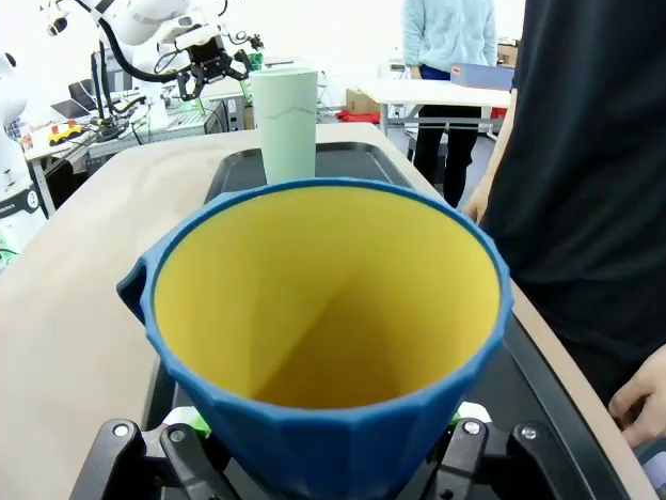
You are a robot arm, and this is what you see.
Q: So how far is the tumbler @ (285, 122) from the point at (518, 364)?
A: Approx. 36.6 cm.
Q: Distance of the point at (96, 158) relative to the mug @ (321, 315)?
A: Approx. 187.3 cm.
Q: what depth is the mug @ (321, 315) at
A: Approx. 13.4 cm.
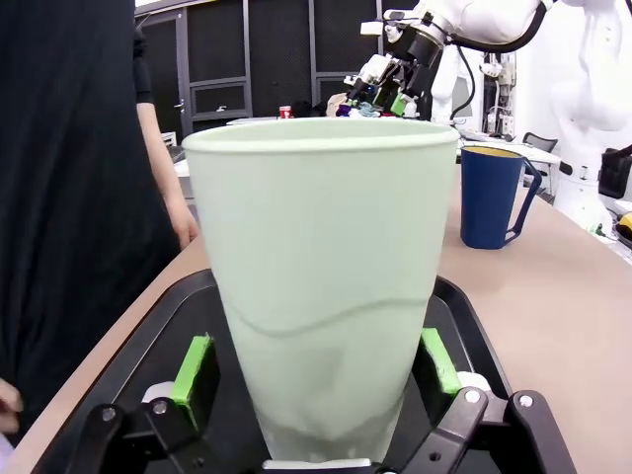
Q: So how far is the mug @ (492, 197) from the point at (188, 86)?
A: Approx. 492.4 cm.
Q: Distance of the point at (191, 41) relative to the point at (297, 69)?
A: Approx. 154.9 cm.
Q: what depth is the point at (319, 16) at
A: Approx. 390.5 cm.
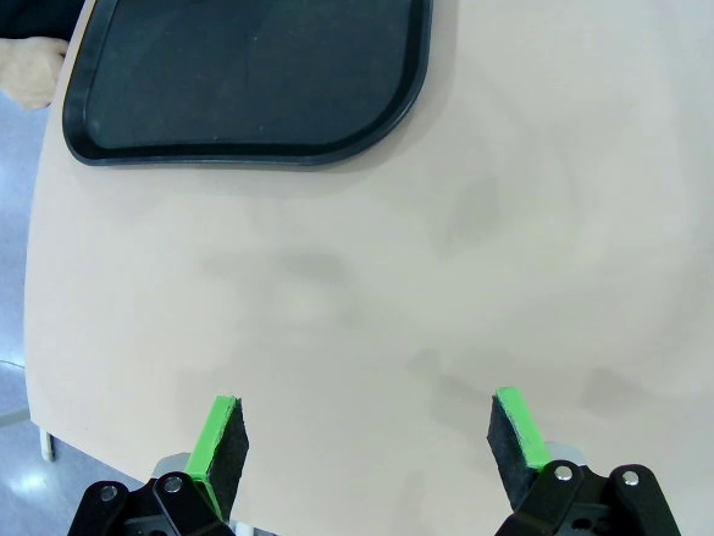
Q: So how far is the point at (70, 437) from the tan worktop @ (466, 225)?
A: Approx. 33.2 cm.
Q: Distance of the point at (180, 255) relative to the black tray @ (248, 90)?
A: Approx. 10.6 cm.
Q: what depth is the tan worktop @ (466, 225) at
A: Approx. 21.1 cm.
